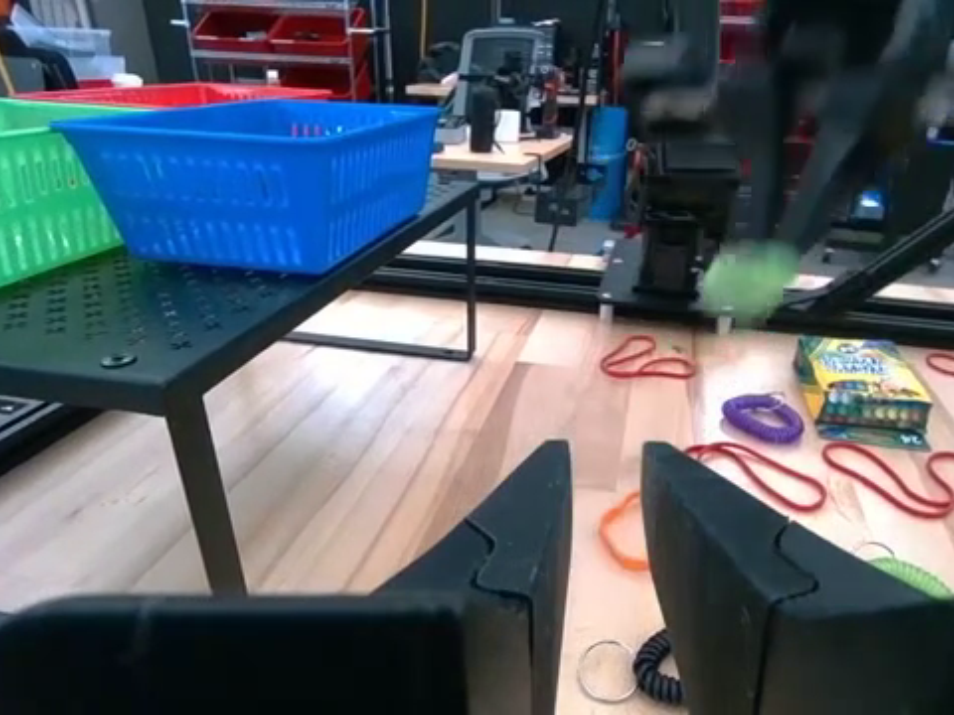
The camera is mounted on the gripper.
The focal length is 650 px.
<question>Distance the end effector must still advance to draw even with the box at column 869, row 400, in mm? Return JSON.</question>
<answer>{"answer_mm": 300}</answer>
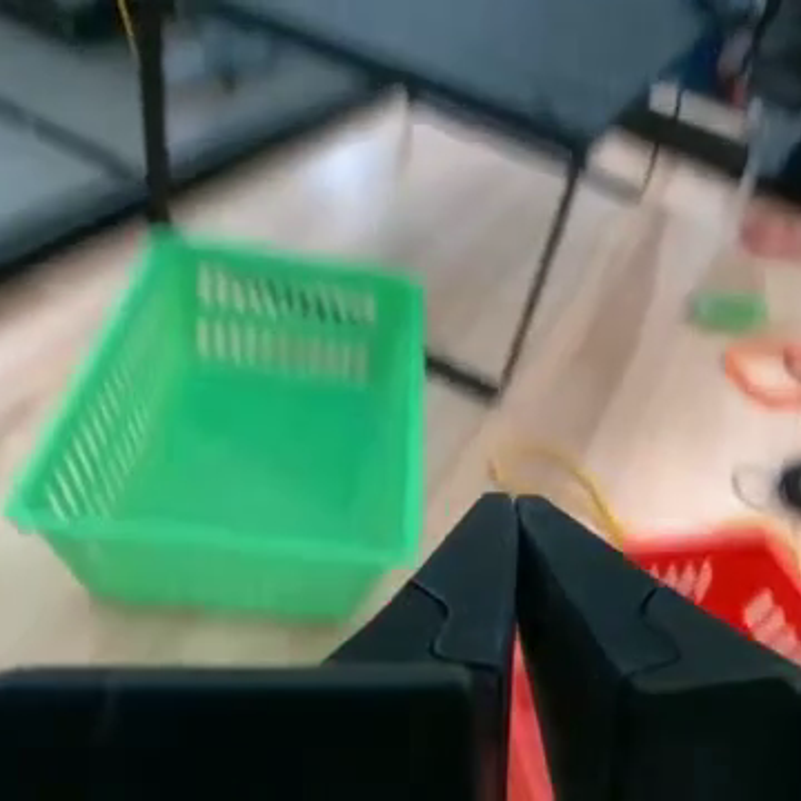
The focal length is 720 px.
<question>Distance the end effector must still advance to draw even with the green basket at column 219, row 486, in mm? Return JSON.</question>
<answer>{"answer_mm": 156}</answer>
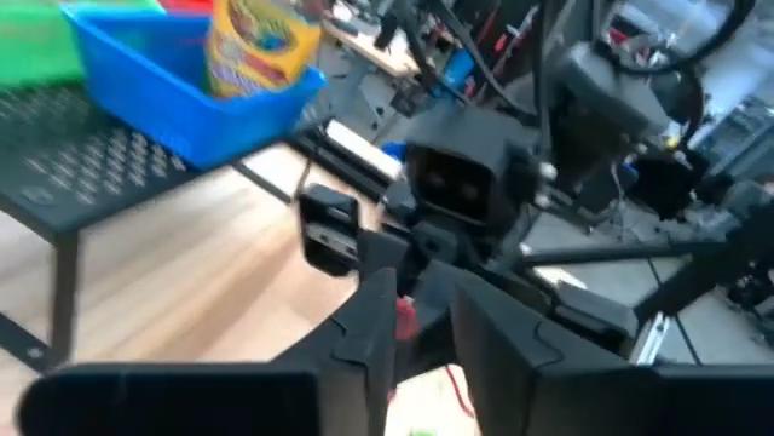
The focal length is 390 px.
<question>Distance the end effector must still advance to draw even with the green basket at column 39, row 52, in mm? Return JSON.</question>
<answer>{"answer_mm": 160}</answer>
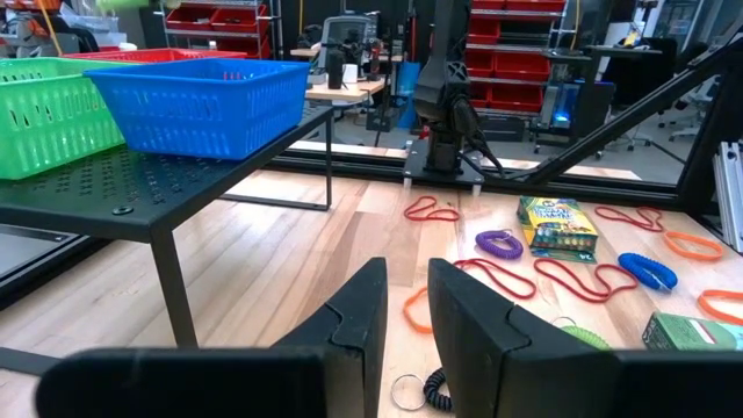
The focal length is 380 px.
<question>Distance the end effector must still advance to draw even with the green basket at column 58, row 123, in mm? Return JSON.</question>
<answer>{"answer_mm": 143}</answer>
